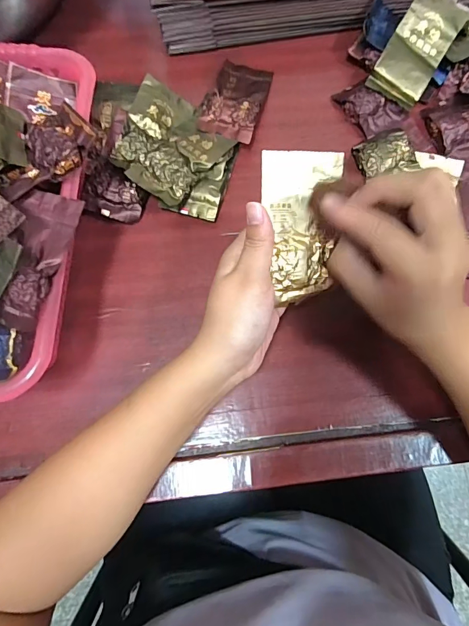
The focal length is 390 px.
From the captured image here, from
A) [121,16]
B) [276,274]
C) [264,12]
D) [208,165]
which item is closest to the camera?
[276,274]

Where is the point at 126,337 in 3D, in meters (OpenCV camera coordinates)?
(-0.098, 0.022, 0.369)

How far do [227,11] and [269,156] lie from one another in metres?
0.27

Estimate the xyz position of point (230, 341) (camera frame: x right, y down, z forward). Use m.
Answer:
(-0.002, 0.019, 0.259)

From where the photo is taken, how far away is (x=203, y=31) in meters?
0.43

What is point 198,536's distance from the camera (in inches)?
17.91

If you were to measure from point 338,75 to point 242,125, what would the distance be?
0.465 feet

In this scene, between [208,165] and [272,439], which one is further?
[208,165]

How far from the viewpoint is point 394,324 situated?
10.33 inches

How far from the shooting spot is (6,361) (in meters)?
0.29

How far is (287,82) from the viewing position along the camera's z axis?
1.429 ft

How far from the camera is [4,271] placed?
276mm

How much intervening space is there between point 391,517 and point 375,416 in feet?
0.75

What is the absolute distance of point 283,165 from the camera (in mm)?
266

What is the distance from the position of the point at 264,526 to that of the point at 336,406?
18.3 centimetres

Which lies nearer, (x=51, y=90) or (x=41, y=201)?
(x=41, y=201)

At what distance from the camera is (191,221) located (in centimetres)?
39.1

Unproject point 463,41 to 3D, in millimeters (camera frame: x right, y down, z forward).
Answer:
(249, -295, 402)

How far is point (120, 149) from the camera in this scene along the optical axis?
378 mm

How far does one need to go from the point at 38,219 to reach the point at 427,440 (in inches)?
14.12

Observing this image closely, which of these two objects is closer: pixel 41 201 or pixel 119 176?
pixel 41 201

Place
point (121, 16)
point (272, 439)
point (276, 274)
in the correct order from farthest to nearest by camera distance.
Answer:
1. point (121, 16)
2. point (272, 439)
3. point (276, 274)

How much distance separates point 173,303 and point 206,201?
10.5cm
